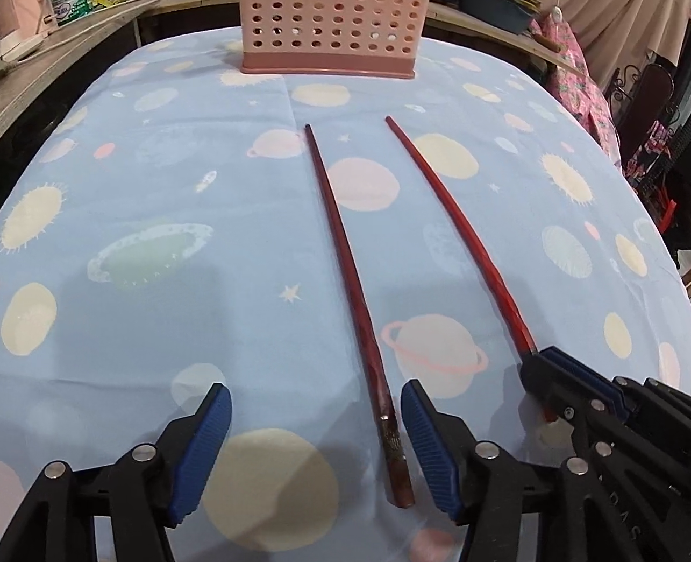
The depth of the pink perforated utensil basket located at column 332, row 14 is 23.8 cm.
From the viewpoint of this photo, the surface at column 427, row 522 is 10.6 cm away.
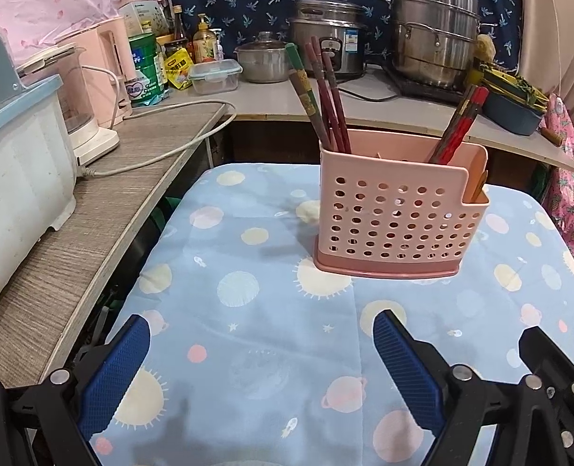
The depth of the surface at column 53, row 128 is 23.0 cm.
From the viewpoint of this photo, the wood-grain side counter located at column 70, row 232 is 28.5 cm away.
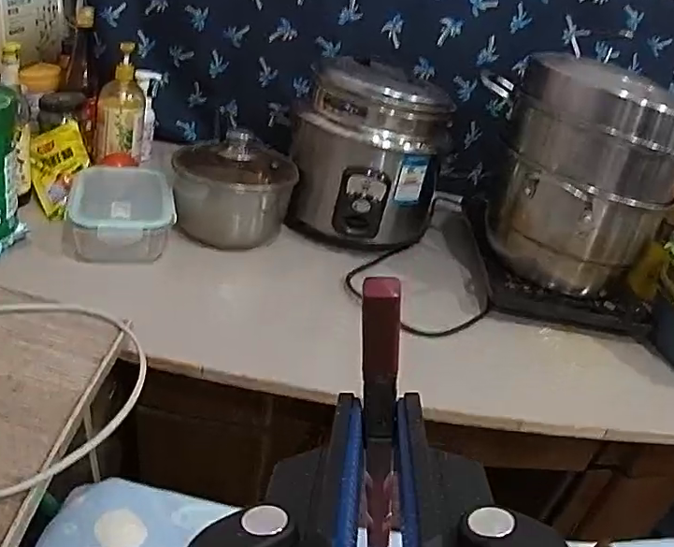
The depth of the surface at column 257, row 173 is 80.1 cm.
From the viewpoint of this photo, the counter located at column 284, row 317 is 70.8 cm away.
